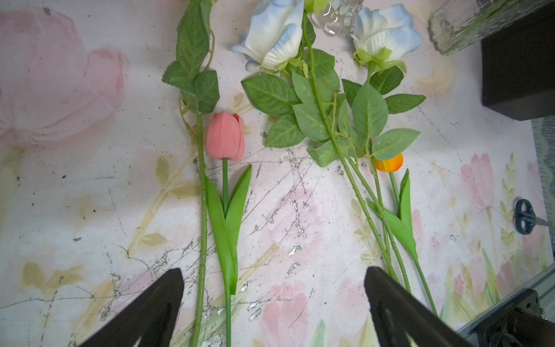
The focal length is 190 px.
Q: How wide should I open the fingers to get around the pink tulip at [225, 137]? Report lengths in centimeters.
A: 3.4
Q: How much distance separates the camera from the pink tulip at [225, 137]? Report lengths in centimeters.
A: 17.4
